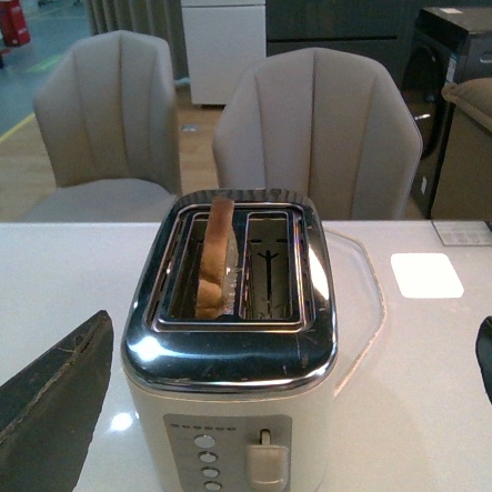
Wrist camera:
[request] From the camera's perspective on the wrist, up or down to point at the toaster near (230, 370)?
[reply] down
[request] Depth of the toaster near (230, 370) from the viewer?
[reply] 0.279 m
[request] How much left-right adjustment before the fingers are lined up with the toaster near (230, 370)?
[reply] 0.026 m to the left
